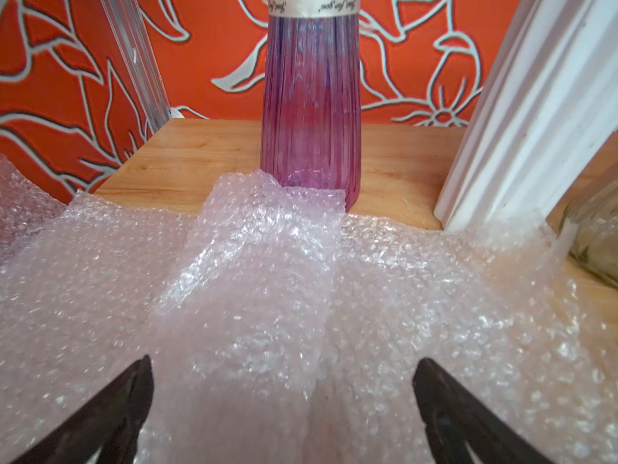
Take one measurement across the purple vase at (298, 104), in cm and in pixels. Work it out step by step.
Physical size ≈ 7.7 cm
Opposite edges: (263, 104), (360, 105)
Apparent size = √((360 − 263)² + (105 − 104)²) = 97 px
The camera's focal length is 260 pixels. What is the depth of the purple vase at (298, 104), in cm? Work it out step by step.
Depth = focal length × physical size / apparent size = 260 × 7.7 / 97 = 20.6 cm
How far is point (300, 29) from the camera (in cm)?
16.8
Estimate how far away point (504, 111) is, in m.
0.180
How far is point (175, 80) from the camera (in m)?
0.462
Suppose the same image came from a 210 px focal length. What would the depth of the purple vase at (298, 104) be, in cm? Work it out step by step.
Depth = focal length × physical size / apparent size = 210 × 7.7 / 97 = 16.7 cm
